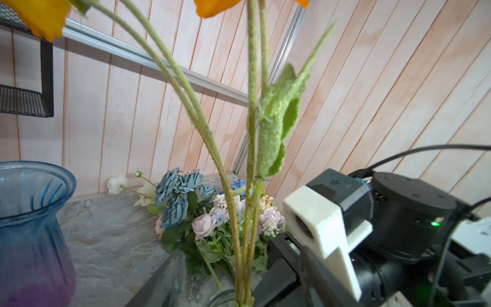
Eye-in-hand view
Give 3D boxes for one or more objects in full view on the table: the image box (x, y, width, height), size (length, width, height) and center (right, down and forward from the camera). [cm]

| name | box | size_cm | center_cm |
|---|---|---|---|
| blue artificial flower | [161, 194, 27, 35] | [5.3, 4.8, 12.3] | [-18.6, 16.1, 41.9] |

